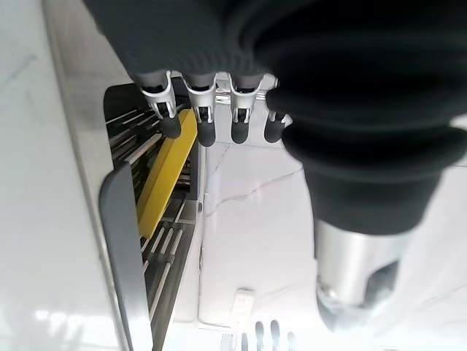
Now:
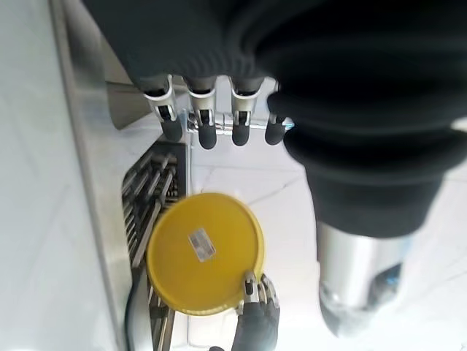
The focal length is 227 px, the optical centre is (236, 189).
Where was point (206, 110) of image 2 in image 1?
on the gripper
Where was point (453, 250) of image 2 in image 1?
out of view
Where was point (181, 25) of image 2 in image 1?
on the gripper
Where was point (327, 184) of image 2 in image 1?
on the gripper
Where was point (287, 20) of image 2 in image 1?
on the gripper
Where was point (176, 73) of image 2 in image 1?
on the gripper
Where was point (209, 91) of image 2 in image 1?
on the gripper
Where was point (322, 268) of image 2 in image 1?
on the gripper
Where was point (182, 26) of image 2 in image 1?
on the gripper
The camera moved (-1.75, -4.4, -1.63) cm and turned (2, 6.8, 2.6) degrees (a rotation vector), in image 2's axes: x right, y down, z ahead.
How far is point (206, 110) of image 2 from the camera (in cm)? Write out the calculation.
In image 1: it moves with the camera, so can't triangulate
Depth ≈ 14.6 cm
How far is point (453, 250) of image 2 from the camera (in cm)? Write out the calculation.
In image 1: out of view, so can't triangulate
Depth ≈ 72.8 cm
